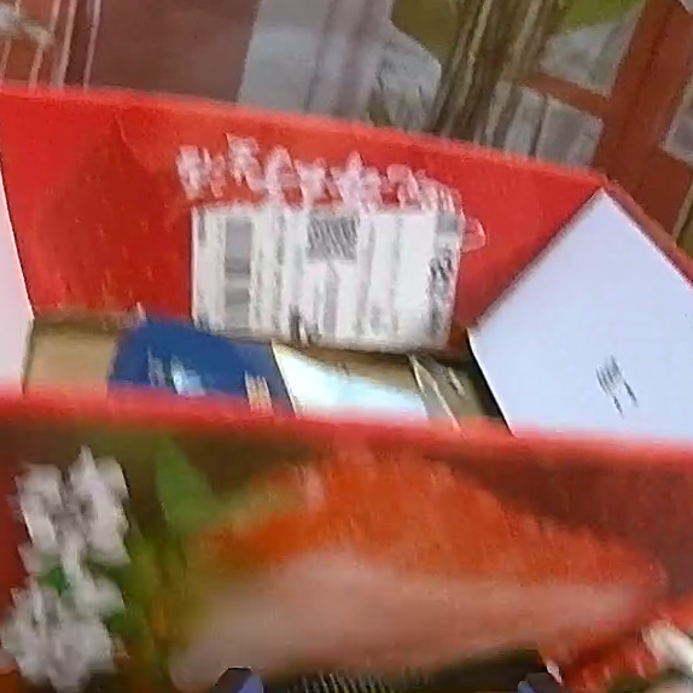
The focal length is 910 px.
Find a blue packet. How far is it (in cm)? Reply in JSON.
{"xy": [192, 366], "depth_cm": 36.0}
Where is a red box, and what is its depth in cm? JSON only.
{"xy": [343, 557], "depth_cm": 24.3}
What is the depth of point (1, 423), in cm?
19.3
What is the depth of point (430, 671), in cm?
28.7
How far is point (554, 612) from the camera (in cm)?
28.2
